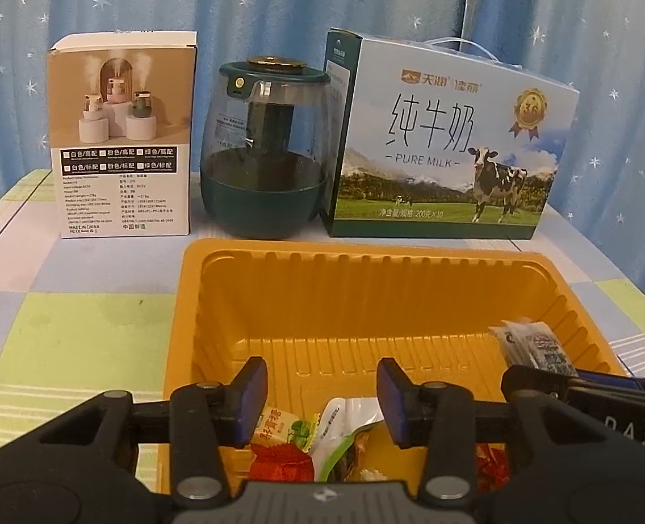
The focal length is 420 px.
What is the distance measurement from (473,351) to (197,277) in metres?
0.214

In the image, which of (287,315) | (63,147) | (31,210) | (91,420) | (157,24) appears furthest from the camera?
(157,24)

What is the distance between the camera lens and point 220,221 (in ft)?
1.321

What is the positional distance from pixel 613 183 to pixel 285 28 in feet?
2.136

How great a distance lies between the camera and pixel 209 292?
24.9 centimetres

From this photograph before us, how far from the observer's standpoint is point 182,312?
21.5cm

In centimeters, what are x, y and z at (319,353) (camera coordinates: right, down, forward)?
(-0.2, 6.4, 29.2)

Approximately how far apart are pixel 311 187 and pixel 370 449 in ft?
0.807

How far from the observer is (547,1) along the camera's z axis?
476 mm

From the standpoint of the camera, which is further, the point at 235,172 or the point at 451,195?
the point at 451,195

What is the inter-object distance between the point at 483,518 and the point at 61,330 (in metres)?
0.310

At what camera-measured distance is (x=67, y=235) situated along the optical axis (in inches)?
14.34

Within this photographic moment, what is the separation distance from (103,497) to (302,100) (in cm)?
36.4

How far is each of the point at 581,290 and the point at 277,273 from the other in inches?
14.24

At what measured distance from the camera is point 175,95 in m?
0.328

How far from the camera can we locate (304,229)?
439 mm

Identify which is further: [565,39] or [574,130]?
[574,130]

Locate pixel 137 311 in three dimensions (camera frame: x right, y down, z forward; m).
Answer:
(-0.143, 0.038, 0.303)

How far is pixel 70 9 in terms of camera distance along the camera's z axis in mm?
571

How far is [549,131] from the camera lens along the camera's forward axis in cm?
42.2

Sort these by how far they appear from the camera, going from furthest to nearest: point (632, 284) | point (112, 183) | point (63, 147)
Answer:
point (632, 284) → point (112, 183) → point (63, 147)

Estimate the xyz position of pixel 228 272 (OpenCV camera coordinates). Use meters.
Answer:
(-0.059, 0.007, 0.264)

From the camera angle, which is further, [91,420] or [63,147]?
[63,147]
